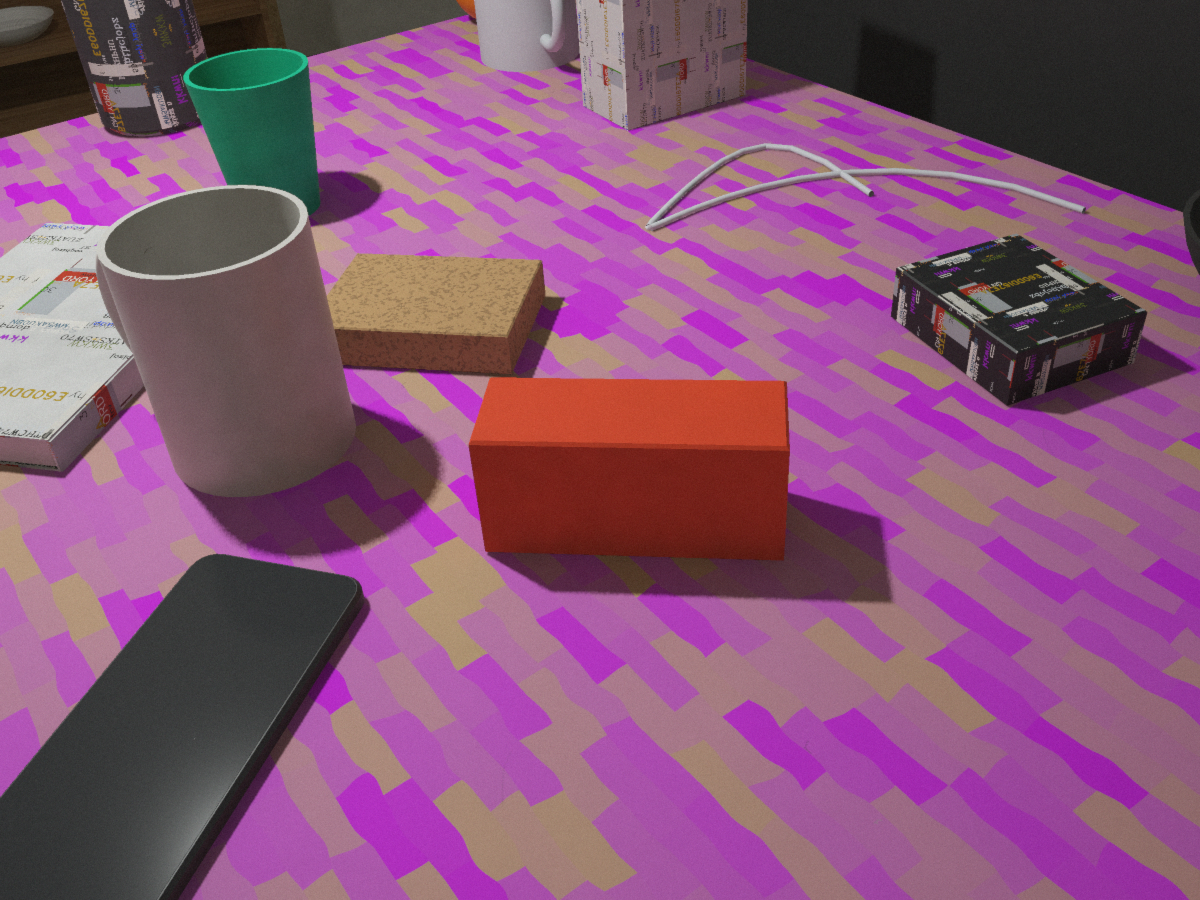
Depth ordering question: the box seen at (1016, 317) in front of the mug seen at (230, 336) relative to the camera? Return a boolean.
False

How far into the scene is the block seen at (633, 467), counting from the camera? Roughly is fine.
Roughly 419 mm

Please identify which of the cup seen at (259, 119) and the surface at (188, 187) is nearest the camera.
The cup seen at (259, 119)

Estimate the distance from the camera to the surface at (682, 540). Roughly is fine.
Roughly 439 mm

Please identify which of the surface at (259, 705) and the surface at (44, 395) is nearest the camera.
The surface at (259, 705)

